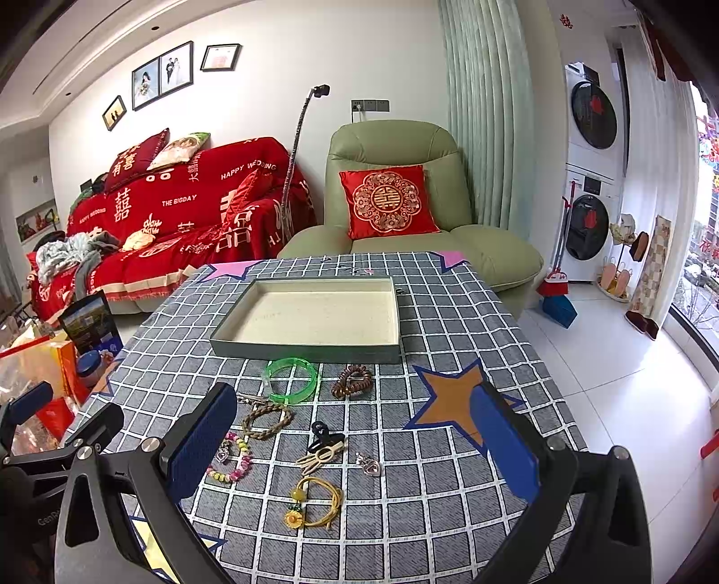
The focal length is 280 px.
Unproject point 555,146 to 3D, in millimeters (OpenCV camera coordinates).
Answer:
(972, -769, 882)

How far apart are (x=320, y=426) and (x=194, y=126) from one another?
89.54 inches

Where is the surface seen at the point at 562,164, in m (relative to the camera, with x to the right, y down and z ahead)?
(1.071, -0.724, 0.956)

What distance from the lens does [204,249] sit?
3.748 feet

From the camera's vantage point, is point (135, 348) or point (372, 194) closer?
point (135, 348)

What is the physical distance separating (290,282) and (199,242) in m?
0.937

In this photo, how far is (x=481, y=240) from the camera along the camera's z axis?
0.974 m

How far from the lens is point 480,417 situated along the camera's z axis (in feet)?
0.305

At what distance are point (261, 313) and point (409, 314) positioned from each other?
0.895 ft

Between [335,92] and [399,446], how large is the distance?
2.010 metres

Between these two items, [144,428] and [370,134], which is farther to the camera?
[370,134]

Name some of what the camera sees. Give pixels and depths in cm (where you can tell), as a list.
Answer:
- green bangle [292,379]
- empty tray [311,346]: 37.1 cm
- heart pendant [370,464]: 25.2 cm
- yellow cord bracelet [317,500]
- black clip [325,433]: 27.2 cm
- braided cord bracelet [266,419]

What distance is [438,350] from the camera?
398 mm

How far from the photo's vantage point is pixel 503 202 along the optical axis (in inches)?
43.48

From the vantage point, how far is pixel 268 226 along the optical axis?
1074mm

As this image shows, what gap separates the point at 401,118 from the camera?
1.549 meters

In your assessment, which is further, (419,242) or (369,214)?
(369,214)

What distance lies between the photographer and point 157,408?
30.9 centimetres
